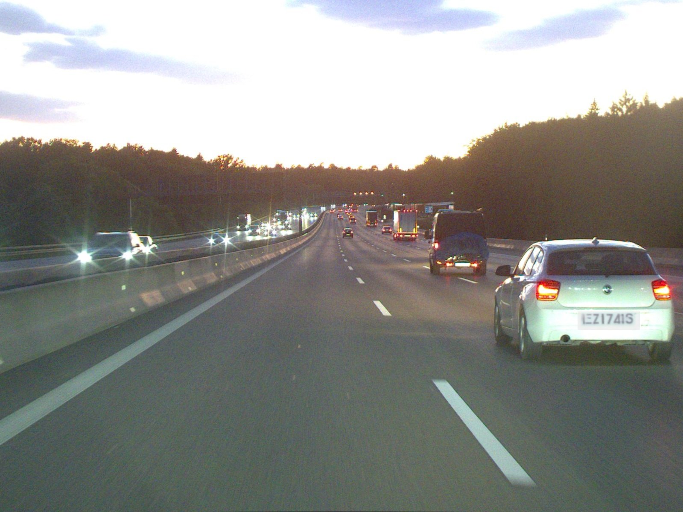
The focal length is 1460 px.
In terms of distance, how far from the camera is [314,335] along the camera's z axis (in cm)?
2045

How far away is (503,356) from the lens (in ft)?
56.7

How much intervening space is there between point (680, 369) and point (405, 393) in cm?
371

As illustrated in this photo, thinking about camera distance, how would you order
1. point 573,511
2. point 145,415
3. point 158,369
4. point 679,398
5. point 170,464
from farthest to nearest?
point 158,369 > point 679,398 > point 145,415 > point 170,464 > point 573,511

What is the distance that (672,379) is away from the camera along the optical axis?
48.0 feet

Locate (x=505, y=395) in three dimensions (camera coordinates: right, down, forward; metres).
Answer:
(1.48, 1.25, 13.24)

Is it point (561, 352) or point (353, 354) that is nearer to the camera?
point (561, 352)

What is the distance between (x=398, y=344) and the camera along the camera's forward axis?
62.9 ft

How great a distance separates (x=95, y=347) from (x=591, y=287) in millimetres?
6560

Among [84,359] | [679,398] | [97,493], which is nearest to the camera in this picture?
[97,493]

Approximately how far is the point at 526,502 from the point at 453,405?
4342 mm

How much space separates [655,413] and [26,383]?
6.01m

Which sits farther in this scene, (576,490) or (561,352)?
(561,352)

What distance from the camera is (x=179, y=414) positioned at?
38.9ft

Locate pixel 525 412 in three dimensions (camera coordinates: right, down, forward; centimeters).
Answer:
(152, 129, 1212)

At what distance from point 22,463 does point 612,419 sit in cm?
478

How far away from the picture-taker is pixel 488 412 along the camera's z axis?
11998 millimetres

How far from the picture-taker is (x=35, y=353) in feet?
54.6

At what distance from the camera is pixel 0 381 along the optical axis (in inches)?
565

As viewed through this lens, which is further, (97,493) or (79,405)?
(79,405)

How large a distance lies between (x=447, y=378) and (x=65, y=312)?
21.5 ft

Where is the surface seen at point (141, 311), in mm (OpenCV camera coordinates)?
(-3446, 953, 25111)

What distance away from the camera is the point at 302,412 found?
39.3 ft
